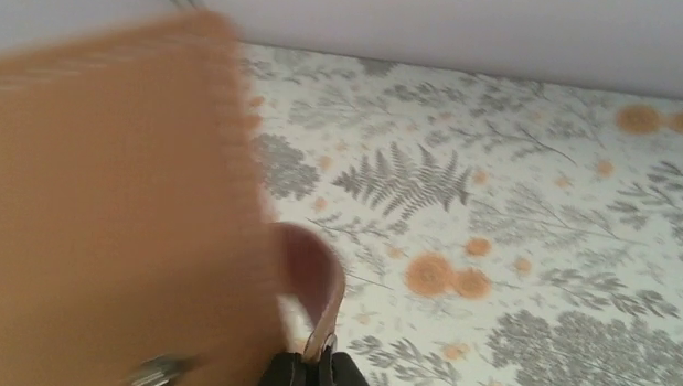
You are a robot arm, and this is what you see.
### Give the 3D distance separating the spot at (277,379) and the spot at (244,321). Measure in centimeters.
1.5

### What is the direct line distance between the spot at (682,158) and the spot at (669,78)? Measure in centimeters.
8.4

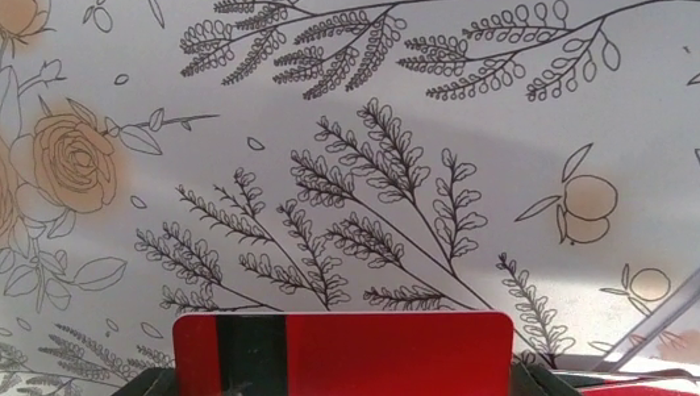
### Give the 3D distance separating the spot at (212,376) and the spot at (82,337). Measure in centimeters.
8.8

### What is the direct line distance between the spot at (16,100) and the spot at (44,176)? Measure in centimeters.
2.0

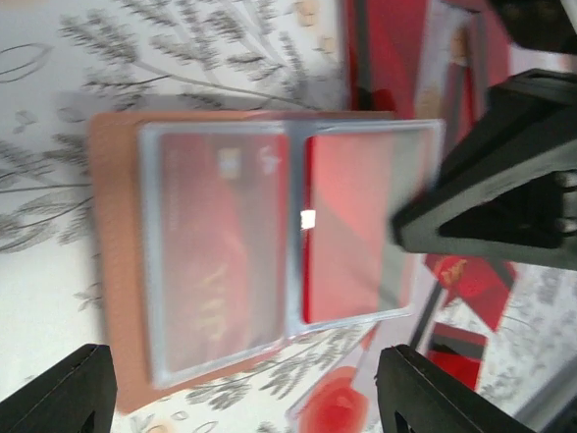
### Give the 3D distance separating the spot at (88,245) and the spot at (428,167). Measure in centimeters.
13.7

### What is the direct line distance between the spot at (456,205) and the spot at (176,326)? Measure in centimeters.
12.0

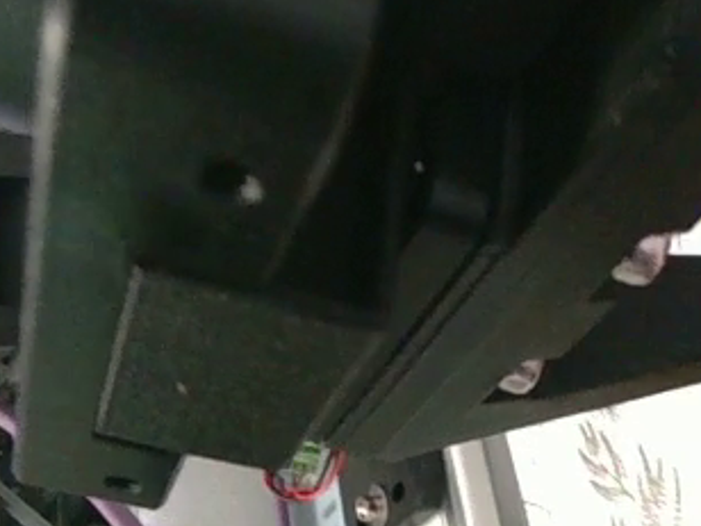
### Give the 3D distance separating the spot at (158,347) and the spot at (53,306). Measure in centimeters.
0.7

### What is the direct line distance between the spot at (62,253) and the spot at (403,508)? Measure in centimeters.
29.0

